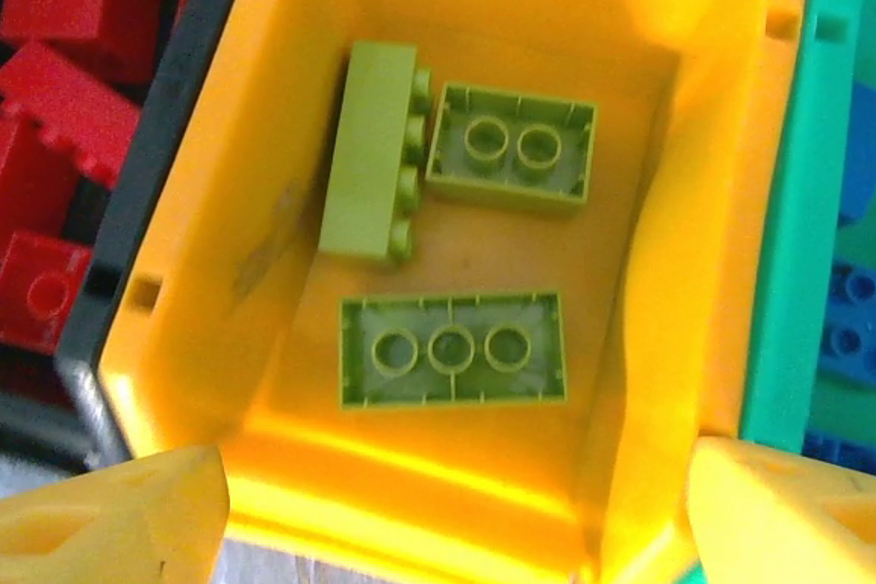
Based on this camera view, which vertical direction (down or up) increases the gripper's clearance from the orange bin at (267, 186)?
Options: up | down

down

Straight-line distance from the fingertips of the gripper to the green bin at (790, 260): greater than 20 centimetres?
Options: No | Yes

No

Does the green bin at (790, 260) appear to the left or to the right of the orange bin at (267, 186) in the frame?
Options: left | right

right

